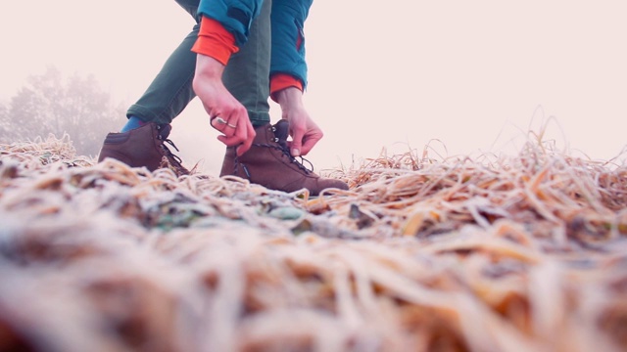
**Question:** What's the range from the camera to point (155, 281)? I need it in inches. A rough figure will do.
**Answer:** 10 inches

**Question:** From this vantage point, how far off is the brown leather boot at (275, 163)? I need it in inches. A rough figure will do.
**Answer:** 32 inches

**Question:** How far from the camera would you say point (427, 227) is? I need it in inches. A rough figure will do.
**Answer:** 17 inches

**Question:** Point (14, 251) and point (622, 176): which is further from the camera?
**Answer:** point (622, 176)

